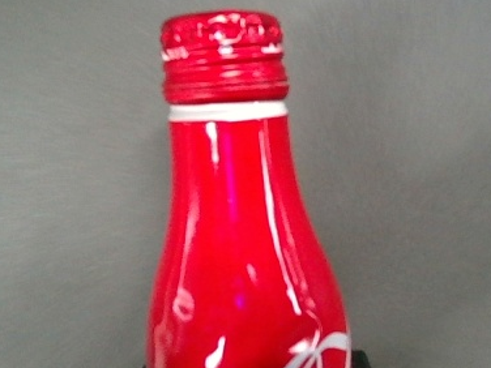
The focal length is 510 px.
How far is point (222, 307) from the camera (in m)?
0.099
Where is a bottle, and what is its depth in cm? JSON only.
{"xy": [248, 356], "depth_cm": 9.8}
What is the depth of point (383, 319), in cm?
19.9
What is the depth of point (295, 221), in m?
0.106
